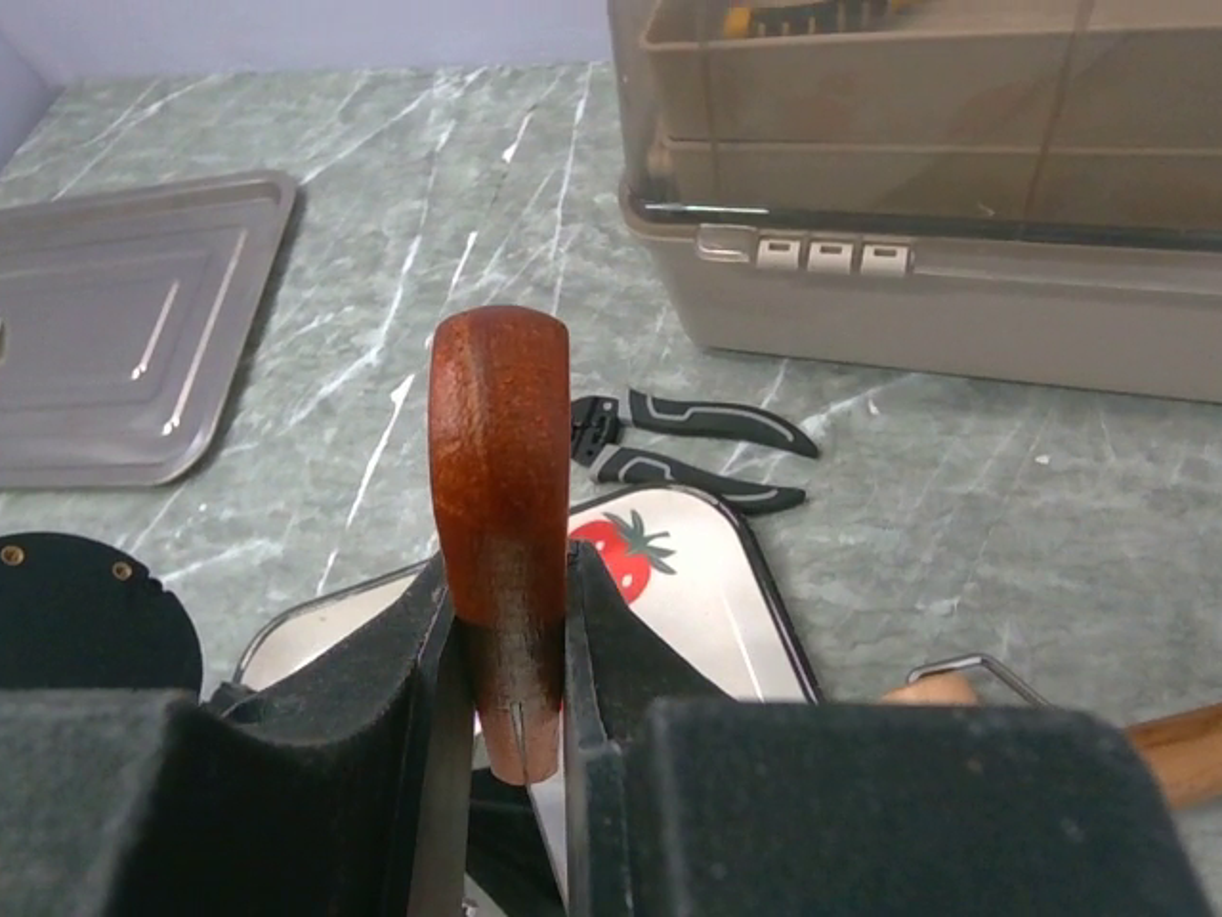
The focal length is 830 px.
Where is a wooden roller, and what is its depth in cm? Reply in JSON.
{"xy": [497, 367], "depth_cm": 8.2}
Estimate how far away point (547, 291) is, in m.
0.500
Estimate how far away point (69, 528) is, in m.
0.512
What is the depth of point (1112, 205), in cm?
28.2
